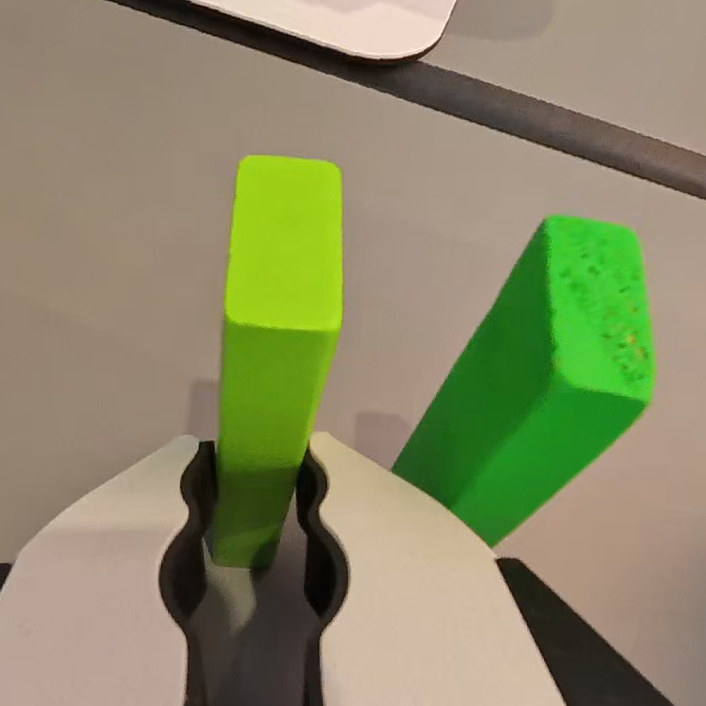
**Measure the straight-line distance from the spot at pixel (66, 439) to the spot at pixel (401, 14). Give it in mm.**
It comes to 210 mm.

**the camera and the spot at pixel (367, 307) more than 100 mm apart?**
Yes

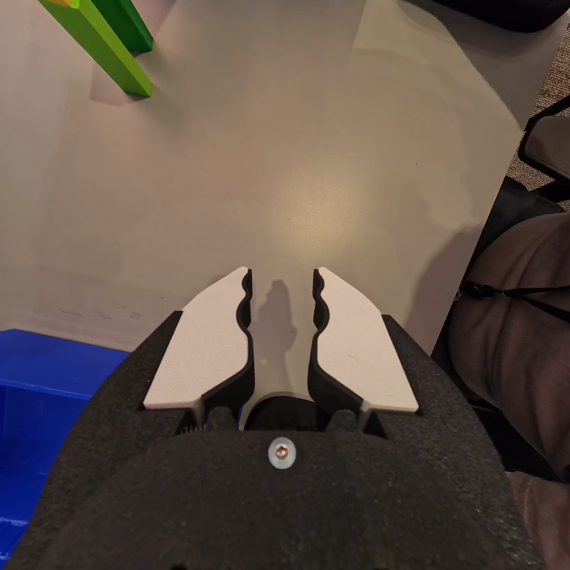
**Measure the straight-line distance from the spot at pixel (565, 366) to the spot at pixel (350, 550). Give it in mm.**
It comes to 355 mm.

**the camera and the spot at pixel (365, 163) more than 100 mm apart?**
Yes

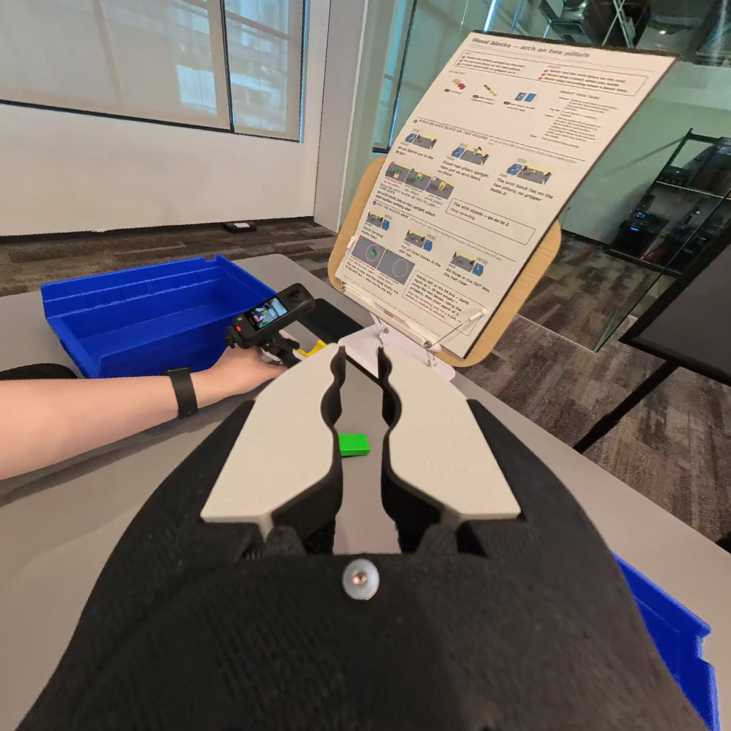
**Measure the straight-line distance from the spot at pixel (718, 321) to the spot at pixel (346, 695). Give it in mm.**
It comes to 927 mm.

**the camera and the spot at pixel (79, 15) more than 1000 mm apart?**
Yes

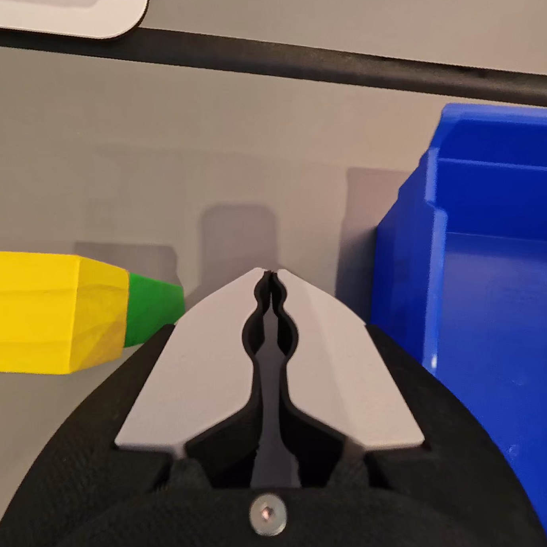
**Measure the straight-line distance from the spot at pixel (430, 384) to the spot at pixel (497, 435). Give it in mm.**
It comes to 167 mm.

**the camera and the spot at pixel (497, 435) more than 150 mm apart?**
Yes

